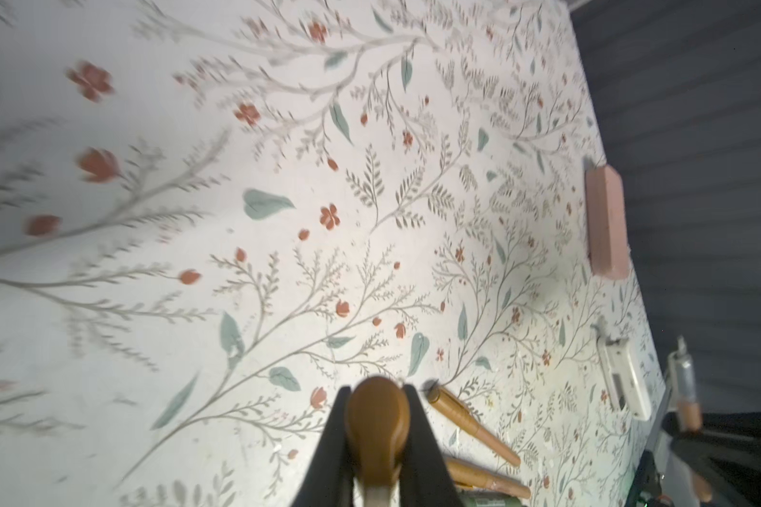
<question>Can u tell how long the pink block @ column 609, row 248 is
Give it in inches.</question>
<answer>6.3 in</answer>
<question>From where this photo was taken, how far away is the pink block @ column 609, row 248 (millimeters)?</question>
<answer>469 mm</answer>
